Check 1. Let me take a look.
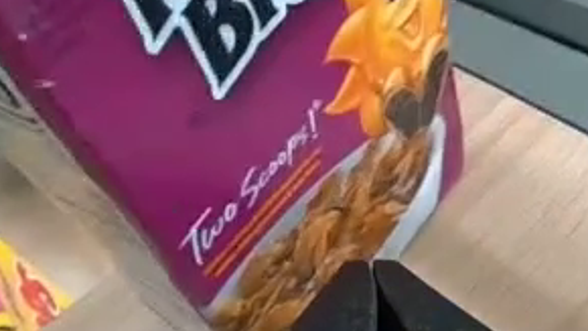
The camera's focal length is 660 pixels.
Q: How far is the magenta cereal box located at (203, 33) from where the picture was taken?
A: approx. 8.6 cm
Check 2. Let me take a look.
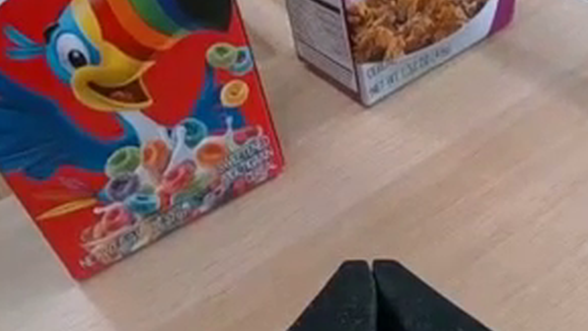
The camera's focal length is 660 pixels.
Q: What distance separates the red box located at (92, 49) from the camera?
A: approx. 15.6 cm
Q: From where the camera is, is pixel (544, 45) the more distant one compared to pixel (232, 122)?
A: yep
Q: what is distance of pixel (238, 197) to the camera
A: approx. 20.7 cm
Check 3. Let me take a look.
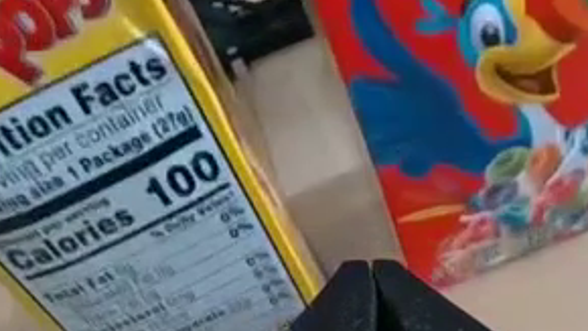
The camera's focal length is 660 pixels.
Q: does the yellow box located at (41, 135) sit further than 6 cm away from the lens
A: yep
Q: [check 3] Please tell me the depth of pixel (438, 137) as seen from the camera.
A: approx. 13.3 cm
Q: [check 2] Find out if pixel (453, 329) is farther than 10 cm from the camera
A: nope
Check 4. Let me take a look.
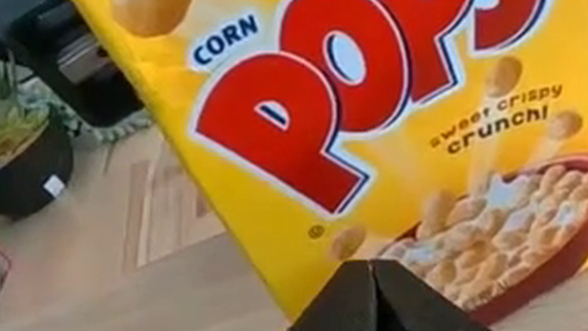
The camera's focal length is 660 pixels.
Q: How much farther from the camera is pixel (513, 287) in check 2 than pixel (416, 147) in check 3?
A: 2.9 cm
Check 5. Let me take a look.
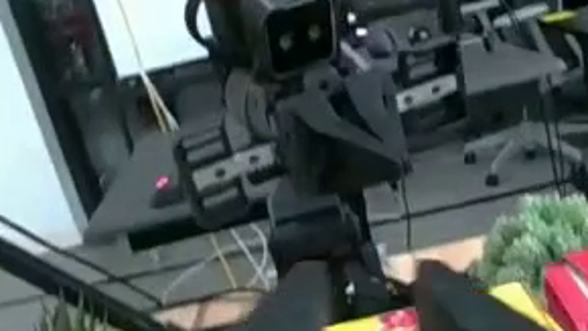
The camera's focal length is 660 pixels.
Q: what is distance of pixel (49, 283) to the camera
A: approx. 67.9 cm
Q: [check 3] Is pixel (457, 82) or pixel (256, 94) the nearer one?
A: pixel (457, 82)
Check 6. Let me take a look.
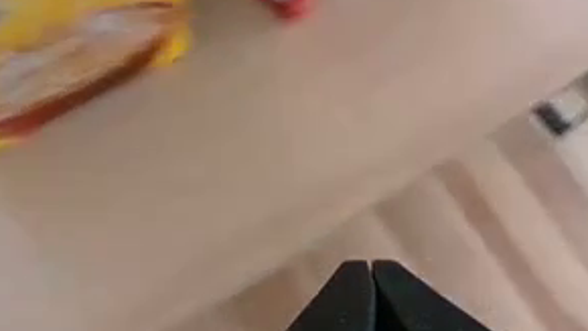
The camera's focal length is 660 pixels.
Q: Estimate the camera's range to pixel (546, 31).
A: approx. 23.3 cm
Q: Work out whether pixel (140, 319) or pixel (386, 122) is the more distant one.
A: pixel (386, 122)
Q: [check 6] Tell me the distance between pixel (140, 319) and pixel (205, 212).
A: approx. 3.5 cm
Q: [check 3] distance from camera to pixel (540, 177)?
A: approx. 14.5 cm
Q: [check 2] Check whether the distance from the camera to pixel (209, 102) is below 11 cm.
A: nope
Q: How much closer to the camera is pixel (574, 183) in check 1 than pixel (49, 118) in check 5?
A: 345.3 cm
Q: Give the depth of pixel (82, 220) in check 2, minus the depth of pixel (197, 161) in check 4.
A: 7.6 cm
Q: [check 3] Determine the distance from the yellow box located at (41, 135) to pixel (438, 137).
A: approx. 7.5 cm
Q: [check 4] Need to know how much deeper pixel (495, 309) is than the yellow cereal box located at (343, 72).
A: approx. 4.1 cm
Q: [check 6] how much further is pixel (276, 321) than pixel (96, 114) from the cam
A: approx. 12.8 cm
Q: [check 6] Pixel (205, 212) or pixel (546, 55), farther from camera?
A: pixel (546, 55)
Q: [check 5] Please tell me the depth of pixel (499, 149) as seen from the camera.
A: approx. 335.2 cm
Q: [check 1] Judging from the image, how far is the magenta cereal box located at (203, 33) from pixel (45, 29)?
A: approx. 2.1 cm
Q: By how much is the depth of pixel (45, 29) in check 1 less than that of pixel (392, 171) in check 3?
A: 6.4 cm
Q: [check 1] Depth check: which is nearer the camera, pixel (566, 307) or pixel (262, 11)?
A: pixel (262, 11)
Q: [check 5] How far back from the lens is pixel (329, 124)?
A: approx. 35.0 cm
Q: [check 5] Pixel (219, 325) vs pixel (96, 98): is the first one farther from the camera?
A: nope
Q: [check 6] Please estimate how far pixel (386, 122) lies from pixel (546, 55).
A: approx. 6.7 cm
